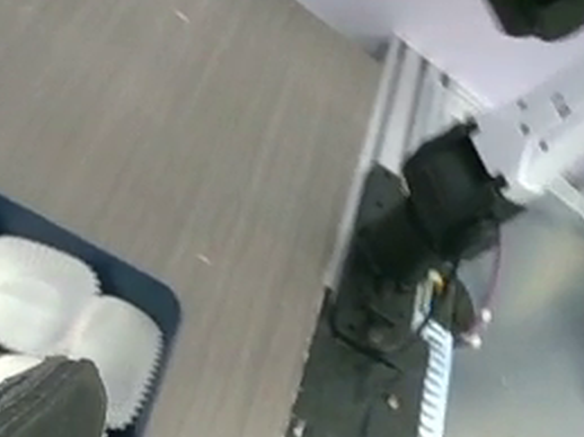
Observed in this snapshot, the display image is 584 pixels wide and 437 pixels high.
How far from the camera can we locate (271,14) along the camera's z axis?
84.4 centimetres

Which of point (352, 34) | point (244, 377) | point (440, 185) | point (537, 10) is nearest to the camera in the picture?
point (537, 10)

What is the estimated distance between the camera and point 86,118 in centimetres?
64.2

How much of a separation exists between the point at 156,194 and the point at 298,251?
0.396ft

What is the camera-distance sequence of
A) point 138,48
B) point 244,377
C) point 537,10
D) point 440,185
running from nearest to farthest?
1. point 537,10
2. point 244,377
3. point 440,185
4. point 138,48

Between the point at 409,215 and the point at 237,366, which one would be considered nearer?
the point at 237,366

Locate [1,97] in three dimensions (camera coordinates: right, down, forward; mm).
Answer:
(-191, -79, 610)

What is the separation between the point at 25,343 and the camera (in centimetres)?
49.2

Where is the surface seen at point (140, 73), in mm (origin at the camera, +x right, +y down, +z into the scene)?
(-115, -111, 700)

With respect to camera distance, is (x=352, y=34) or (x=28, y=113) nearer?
(x=28, y=113)

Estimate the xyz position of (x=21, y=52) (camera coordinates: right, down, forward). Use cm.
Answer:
(-18.7, -11.5, 64.3)

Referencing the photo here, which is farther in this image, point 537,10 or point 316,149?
point 316,149

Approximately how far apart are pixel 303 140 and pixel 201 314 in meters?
0.22

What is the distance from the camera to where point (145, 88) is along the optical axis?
694 mm

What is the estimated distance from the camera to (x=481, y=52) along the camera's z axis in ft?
3.08

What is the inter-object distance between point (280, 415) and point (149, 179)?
193 mm

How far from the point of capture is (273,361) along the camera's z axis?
61.7 centimetres

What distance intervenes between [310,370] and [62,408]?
0.51 m

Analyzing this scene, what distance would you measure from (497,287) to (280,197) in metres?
0.24

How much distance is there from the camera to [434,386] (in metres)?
0.69

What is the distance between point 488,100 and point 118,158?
488 millimetres

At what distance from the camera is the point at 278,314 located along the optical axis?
64.4cm

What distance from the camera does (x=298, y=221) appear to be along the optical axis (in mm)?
711
